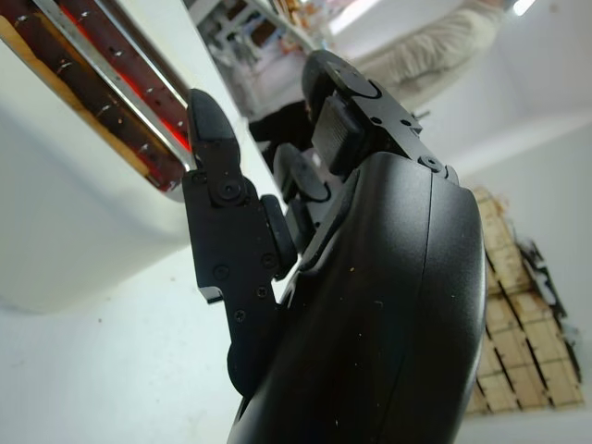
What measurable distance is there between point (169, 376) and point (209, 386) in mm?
55

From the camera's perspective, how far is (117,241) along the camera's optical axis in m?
0.14

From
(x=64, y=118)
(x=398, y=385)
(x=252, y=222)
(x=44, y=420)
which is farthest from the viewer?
(x=44, y=420)

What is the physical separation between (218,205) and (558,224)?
3.50 meters

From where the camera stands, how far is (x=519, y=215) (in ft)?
8.82

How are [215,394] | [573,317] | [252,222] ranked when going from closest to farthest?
[252,222]
[215,394]
[573,317]

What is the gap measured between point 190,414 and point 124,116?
0.27 meters

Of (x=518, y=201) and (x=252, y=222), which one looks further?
(x=518, y=201)

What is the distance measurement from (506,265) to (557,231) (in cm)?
58.0

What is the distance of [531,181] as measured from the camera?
269.8cm

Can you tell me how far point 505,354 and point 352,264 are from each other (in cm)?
345.1

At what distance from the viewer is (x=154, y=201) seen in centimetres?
12.9

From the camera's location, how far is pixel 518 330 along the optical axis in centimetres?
250.6

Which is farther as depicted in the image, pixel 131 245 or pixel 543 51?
pixel 543 51

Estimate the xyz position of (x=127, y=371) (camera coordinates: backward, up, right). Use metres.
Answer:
(-0.230, -0.127, -0.134)

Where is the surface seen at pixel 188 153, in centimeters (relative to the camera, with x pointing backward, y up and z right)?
(-17.0, 4.0, -6.1)

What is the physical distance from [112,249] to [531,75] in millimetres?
4014

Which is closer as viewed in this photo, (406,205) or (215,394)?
(406,205)

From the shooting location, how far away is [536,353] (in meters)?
2.47

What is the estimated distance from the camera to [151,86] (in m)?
0.17

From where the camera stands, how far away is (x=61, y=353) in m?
0.20

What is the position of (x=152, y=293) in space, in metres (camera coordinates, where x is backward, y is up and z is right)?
(-0.276, -0.075, -0.135)

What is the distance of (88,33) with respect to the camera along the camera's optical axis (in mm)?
147
